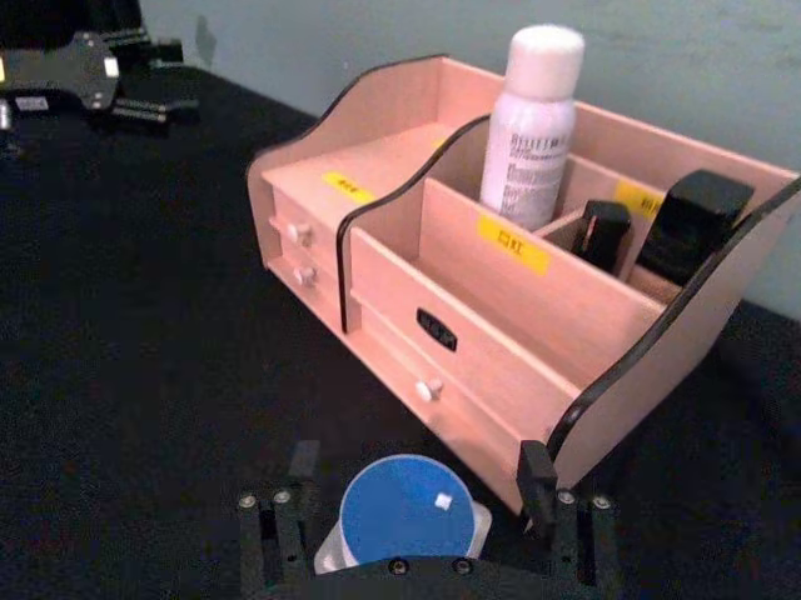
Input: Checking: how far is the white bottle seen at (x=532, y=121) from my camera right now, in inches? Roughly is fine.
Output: about 10 inches
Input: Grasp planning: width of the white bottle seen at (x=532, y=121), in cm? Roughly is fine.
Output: about 4 centimetres
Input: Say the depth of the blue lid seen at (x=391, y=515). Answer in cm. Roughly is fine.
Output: about 19 centimetres
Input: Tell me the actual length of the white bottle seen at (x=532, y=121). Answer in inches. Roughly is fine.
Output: about 4 inches
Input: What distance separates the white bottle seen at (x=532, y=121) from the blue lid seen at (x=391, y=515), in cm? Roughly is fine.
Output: about 19 centimetres
